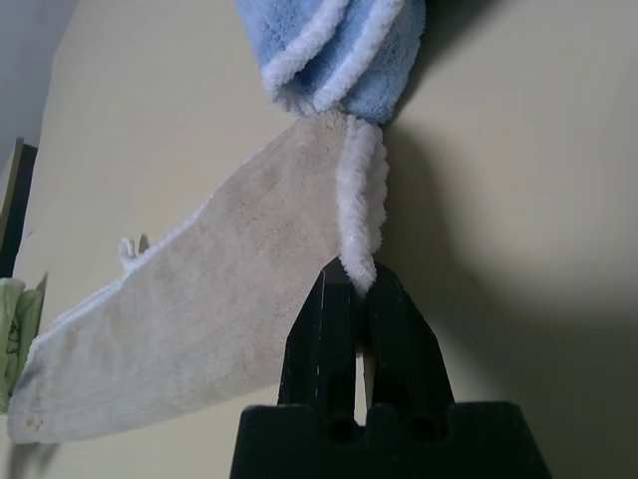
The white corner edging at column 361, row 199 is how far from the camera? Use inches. It's 5.3in away.
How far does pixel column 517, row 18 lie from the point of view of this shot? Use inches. Roughly 5.4in.
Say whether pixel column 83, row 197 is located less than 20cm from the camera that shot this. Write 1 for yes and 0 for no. 0
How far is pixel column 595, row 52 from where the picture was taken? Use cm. The depth is 11.8cm.
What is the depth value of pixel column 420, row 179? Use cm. It's about 15.1cm away.
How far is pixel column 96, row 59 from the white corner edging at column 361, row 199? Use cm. They're about 77.5cm apart.
